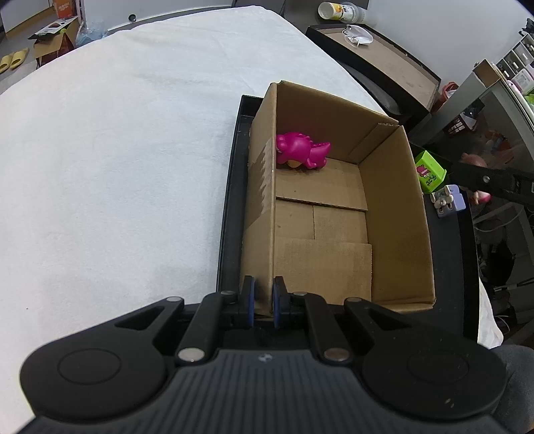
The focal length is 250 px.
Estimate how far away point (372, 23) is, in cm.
61.4
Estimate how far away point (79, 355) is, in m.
0.04
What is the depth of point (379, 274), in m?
0.24
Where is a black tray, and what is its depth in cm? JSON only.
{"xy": [455, 312], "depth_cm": 28.6}
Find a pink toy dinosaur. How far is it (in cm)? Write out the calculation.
Pixel: (295, 148)
Opposite edges: (302, 164), (304, 134)
Span in pixels = √((304 - 302)² + (164 - 134)²) = 30 px
True span ≈ 3.1 cm
Distance from the camera = focal length · true span / span in pixels = 250 · 3.1 / 30 = 25.8 cm
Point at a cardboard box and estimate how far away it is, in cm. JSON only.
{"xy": [343, 229], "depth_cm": 26.7}
